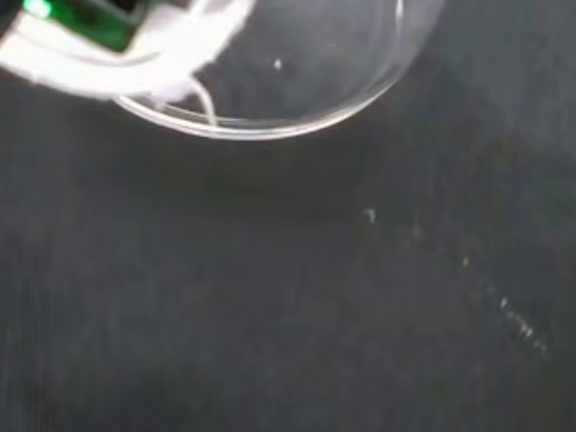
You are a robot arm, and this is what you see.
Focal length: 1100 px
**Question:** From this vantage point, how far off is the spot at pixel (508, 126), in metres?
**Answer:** 0.177

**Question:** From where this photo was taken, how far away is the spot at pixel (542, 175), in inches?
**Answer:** 6.8

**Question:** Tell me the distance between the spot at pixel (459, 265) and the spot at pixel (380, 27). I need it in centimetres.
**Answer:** 4.9

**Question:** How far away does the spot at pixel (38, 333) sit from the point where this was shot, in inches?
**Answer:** 5.3

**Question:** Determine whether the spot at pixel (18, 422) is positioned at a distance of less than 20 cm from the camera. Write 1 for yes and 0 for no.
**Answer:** 1

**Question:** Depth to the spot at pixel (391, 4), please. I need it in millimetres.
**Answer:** 191

